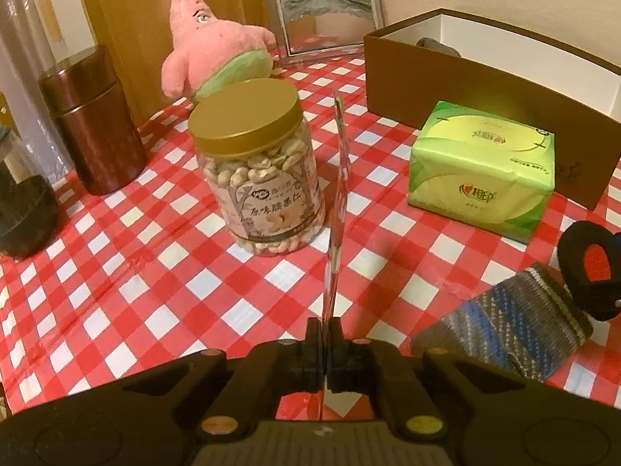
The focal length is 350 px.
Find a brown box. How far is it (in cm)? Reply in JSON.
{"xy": [561, 107], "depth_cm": 27.6}
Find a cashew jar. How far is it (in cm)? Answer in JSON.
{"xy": [249, 130], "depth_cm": 23.3}
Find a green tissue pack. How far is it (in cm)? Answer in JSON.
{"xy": [484, 170], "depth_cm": 26.8}
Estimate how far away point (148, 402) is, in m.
0.063
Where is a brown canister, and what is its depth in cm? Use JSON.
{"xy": [83, 92], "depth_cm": 33.1}
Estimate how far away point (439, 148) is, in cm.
28.4
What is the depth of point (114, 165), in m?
0.408
